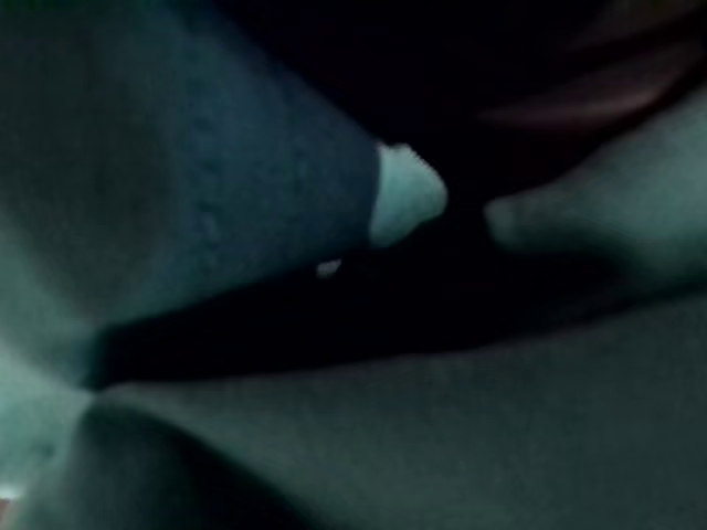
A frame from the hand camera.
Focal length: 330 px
camera to the teal cloth at (x=222, y=222) distance pls
4.4 centimeters.

For the log: distance between the teal cloth at (x=222, y=222) and point (x=112, y=456)?
3.4 centimeters.

Compute the depth of point (x=674, y=218) in camera coordinates.
4.5 centimeters.

